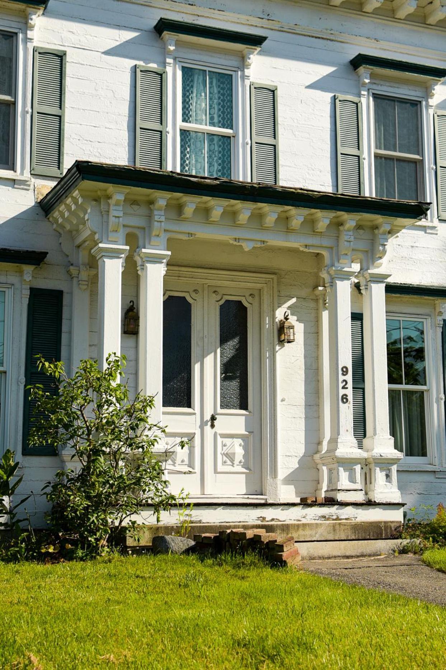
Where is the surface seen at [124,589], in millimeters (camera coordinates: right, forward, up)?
(-767, 7023, -1975)

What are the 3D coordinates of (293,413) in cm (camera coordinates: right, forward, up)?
(92, 1184, -103)

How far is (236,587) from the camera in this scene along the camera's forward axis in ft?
23.1

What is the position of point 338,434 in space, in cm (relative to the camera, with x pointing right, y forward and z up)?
(136, 1064, -117)

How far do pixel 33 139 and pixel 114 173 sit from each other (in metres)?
2.07

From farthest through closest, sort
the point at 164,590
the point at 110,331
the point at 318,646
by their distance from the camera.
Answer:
the point at 110,331, the point at 164,590, the point at 318,646

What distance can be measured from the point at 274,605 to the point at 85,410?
4.82 meters

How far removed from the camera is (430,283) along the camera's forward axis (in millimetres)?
12922

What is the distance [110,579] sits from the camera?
24.3 feet

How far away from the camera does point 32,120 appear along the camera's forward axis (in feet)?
36.6

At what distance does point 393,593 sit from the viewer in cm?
727

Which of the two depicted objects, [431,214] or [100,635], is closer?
[100,635]

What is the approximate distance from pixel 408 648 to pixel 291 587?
178 centimetres

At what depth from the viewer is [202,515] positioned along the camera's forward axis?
962cm

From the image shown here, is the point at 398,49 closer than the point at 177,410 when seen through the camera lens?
No

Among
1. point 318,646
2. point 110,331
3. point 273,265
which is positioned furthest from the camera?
point 273,265

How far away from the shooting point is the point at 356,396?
12.2 metres

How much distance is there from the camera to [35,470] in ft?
34.3

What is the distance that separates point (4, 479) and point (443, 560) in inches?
182

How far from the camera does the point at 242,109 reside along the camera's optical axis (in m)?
12.4

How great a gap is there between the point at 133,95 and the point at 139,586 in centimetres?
699

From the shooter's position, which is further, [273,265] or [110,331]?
[273,265]

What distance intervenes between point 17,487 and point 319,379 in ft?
13.8
